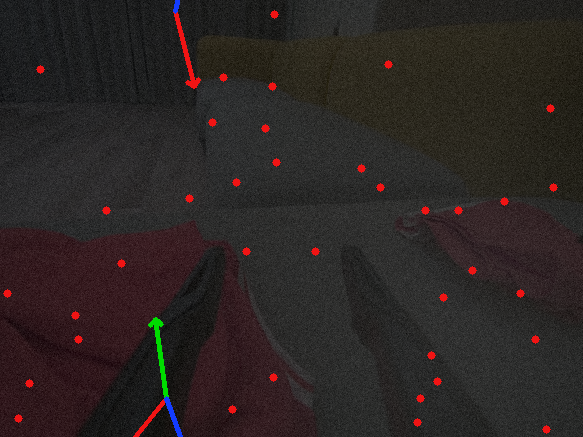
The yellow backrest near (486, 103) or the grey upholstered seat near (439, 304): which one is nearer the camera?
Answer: The grey upholstered seat.
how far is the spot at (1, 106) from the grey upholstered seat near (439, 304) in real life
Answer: 3733 millimetres.
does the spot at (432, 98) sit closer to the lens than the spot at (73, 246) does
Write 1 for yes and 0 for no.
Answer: 0
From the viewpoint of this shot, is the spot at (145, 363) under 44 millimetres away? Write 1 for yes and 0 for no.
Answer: 0
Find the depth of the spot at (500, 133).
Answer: 661 millimetres.
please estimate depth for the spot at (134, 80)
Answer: 2995 millimetres.
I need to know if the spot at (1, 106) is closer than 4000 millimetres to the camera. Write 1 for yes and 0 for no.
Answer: 1
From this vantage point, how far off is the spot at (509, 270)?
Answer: 210 millimetres.
